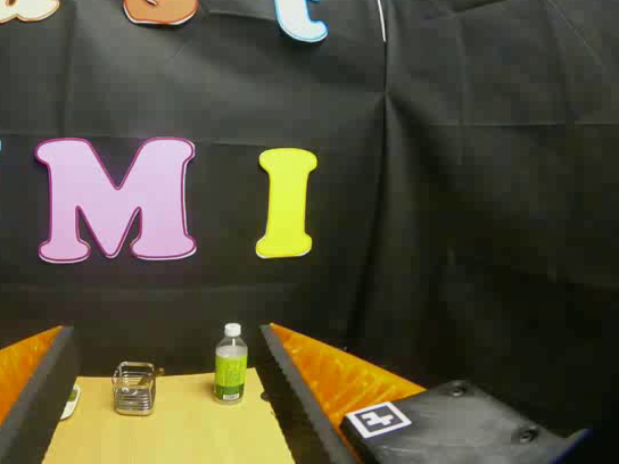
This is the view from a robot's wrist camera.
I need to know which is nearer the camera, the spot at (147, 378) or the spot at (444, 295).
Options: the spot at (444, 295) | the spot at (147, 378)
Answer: the spot at (147, 378)
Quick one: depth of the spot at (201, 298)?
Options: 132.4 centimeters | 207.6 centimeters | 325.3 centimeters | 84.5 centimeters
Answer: 84.5 centimeters
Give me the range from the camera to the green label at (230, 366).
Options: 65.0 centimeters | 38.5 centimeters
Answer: 65.0 centimeters
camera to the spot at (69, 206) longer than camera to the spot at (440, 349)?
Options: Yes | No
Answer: No
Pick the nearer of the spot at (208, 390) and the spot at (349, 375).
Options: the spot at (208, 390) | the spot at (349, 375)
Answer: the spot at (349, 375)
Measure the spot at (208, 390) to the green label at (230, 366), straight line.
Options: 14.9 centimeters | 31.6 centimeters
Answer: 14.9 centimeters
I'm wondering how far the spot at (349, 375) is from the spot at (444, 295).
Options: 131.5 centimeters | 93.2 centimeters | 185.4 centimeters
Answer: 93.2 centimeters
